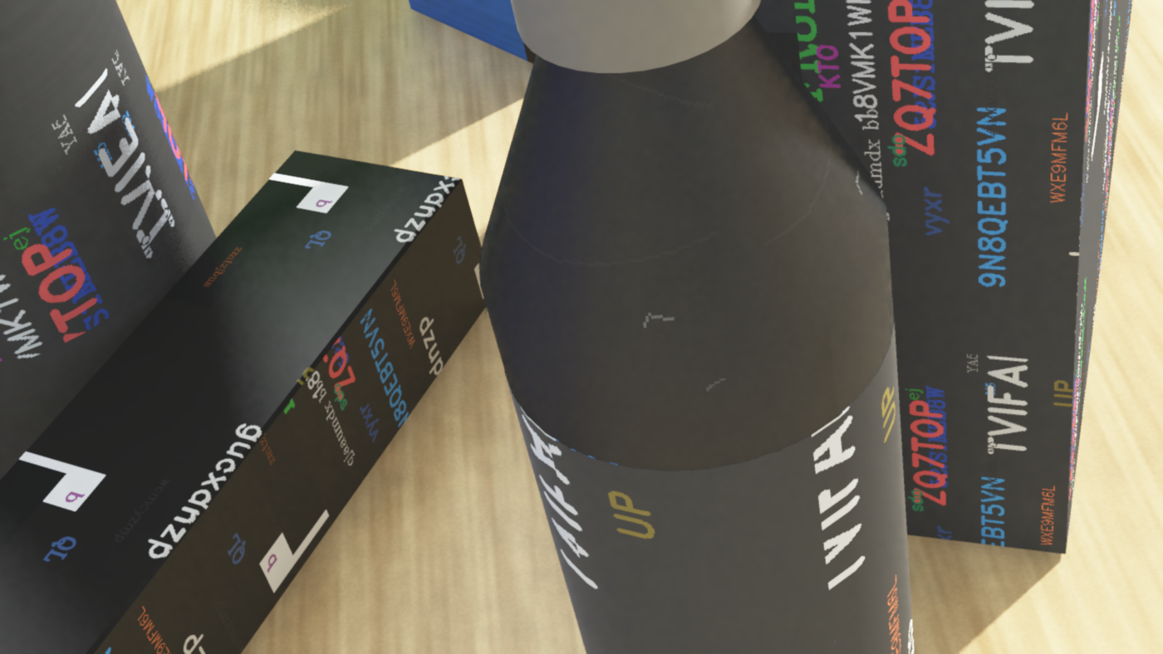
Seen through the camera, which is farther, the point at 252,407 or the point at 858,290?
the point at 252,407

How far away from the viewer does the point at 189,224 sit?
37.1cm

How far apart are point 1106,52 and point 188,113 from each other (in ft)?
0.92

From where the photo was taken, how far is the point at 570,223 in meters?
0.20

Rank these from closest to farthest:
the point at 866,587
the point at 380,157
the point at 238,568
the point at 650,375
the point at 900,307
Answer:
1. the point at 650,375
2. the point at 866,587
3. the point at 900,307
4. the point at 238,568
5. the point at 380,157

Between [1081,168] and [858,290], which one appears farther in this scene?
[1081,168]

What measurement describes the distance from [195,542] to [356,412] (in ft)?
0.17

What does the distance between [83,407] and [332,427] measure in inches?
2.00

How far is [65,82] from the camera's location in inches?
12.76

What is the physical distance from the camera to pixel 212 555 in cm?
31.4

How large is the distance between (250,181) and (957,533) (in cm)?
22.6

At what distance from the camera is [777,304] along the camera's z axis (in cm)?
19.9

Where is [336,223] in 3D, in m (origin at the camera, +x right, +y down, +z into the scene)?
(-0.055, -0.023, 0.366)

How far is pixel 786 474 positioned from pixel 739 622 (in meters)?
0.03

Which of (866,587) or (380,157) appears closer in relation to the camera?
(866,587)

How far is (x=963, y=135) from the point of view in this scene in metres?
0.25

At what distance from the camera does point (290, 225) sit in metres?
0.37

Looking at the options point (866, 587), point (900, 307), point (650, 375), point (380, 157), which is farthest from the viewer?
point (380, 157)

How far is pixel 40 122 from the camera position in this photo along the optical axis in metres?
0.32

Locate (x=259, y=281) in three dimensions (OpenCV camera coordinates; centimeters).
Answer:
(-7.0, -1.0, 35.5)

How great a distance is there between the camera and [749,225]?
19.6cm

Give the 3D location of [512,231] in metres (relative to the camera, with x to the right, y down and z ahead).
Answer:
(-0.009, -0.012, 0.209)
